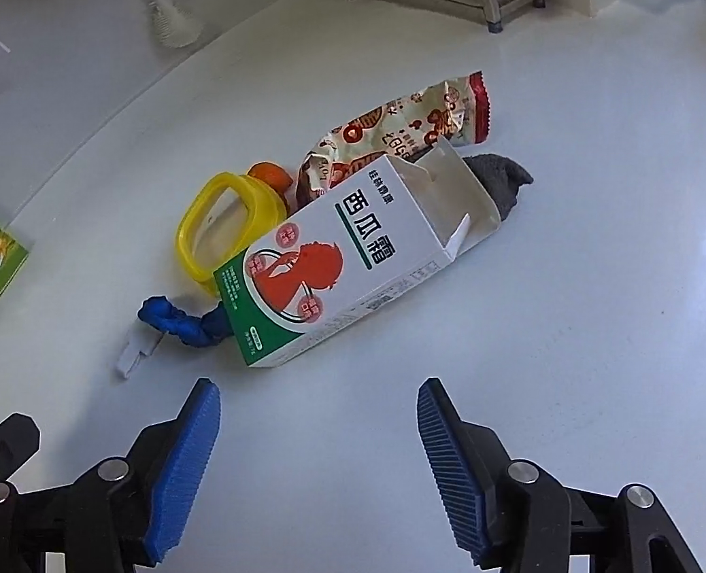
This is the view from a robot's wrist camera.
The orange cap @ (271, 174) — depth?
0.249 metres
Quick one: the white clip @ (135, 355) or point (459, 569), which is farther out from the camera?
the white clip @ (135, 355)
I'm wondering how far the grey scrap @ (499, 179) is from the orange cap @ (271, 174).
0.137 metres
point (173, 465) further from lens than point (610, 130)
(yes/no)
no
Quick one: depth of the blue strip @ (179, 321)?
0.206 metres
